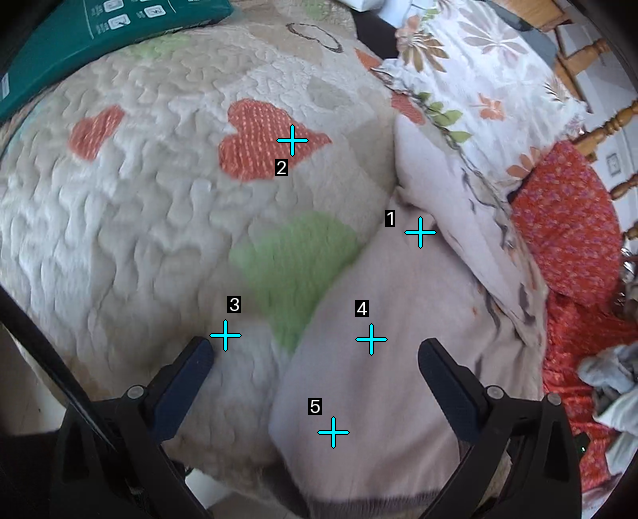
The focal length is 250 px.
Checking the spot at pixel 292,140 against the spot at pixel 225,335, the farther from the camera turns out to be the spot at pixel 292,140.
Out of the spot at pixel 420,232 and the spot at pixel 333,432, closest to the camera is the spot at pixel 333,432.
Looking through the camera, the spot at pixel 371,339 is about 14 centimetres away.
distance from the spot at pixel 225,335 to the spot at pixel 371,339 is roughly 8 centimetres
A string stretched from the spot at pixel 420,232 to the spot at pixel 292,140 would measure 12 centimetres.
